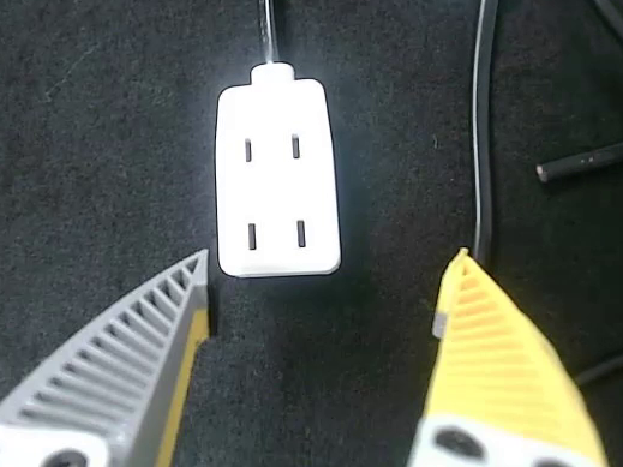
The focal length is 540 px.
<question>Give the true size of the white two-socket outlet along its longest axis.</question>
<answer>0.056 m</answer>
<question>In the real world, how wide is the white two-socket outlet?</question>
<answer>0.028 m</answer>
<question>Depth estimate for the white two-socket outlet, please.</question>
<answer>0.133 m</answer>
